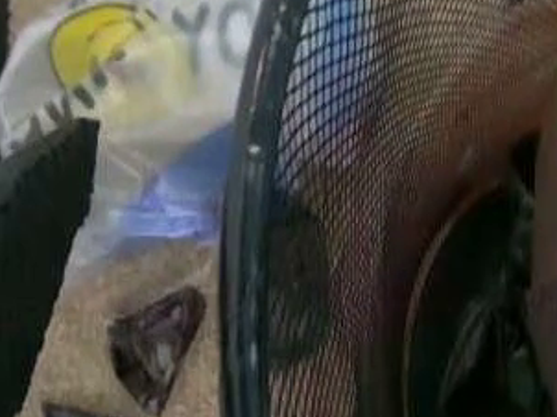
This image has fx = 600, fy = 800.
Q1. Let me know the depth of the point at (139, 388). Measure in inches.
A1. 14.7 inches.

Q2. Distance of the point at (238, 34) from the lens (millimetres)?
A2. 329 millimetres.

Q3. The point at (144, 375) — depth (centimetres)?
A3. 37.3 centimetres.

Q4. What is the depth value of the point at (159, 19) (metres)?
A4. 0.339 metres.

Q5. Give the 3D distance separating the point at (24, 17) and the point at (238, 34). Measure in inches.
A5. 8.3 inches.

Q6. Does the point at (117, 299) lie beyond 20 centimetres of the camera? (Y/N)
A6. Y.

